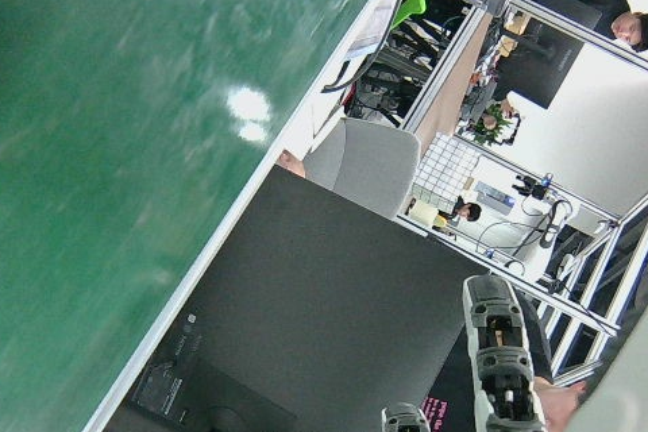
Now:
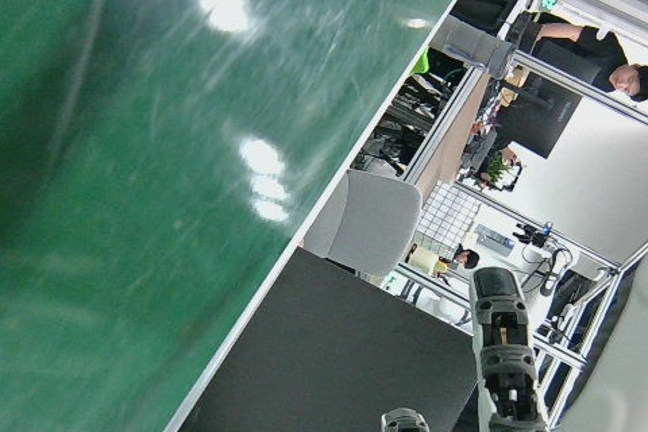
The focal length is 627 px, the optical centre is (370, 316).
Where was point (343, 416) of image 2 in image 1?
[340, 340]
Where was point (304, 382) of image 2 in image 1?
[301, 308]
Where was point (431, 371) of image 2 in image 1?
[426, 294]
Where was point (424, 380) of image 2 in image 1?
[420, 302]
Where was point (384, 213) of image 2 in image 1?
[381, 163]
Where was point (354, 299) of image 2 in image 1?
[349, 224]
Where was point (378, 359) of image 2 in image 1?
[374, 283]
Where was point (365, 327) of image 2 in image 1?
[360, 252]
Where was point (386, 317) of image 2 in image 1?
[382, 242]
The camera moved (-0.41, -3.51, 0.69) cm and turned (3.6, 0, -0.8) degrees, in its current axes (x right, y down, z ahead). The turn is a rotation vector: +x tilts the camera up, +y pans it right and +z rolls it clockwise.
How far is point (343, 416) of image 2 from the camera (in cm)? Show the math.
Same point in image 1: (340, 340)
Lens distortion: small
With the camera's turn undone = (340, 340) rotated by (-3.6, 0, 0.8) degrees = (339, 379)
Parallax in y = 379 - 416 = -37 px
Pixels from centre = 379 - 316 = 63 px
Depth = (focal length × move down - pixels from centre × move ahead) / parallax = (627 × (-3.51) - 63 × 0.69) / (-37) = (-2200.77 - 43.47) / (-37) = -2244.24 / (-37) = 60.7 cm
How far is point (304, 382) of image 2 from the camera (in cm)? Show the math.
Same point in image 1: (301, 308)
Lens distortion: small
With the camera's turn undone = (301, 308) rotated by (-3.6, 0, 0.8) degrees = (301, 346)
Parallax in y = 346 - 382 = -36 px
Pixels from centre = 346 - 316 = 30 px
Depth = (focal length × move down - pixels from centre × move ahead) / parallax = (627 × (-3.51) - 30 × 0.69) / (-36) = (-2200.77 - 20.7) / (-36) = -2221.47 / (-36) = 61.7 cm
